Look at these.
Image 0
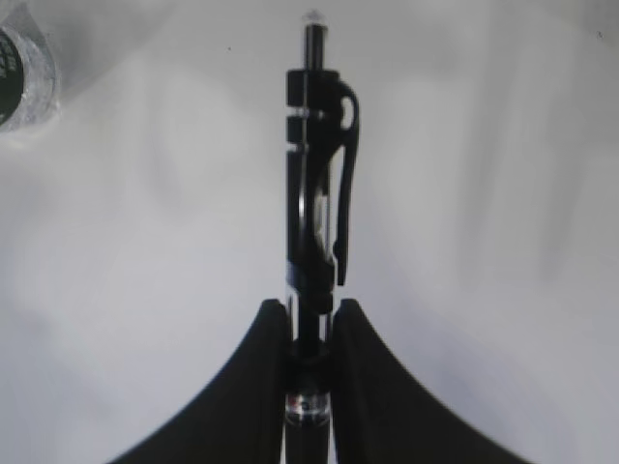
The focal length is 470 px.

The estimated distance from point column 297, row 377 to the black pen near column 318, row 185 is 0.04 m.
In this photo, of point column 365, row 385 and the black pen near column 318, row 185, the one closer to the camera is point column 365, row 385.
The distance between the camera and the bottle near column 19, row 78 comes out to 0.24 m.
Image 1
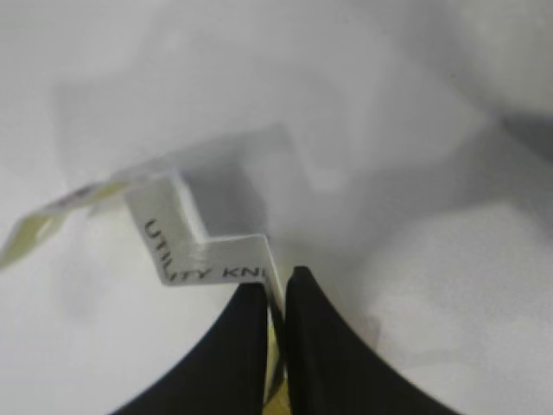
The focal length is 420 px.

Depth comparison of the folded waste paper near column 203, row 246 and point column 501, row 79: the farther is the folded waste paper near column 203, row 246.
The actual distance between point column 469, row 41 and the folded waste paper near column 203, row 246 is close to 0.10 m.
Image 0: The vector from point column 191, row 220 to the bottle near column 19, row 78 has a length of 0.11 m.
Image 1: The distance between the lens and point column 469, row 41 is 0.11 m.
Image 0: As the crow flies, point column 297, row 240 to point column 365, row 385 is 0.04 m.
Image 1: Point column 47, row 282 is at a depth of 0.15 m.
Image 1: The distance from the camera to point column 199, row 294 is 0.14 m.
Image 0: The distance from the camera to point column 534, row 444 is 0.26 m.
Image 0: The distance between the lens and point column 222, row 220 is 0.27 m.
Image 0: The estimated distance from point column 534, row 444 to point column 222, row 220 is 0.21 m.
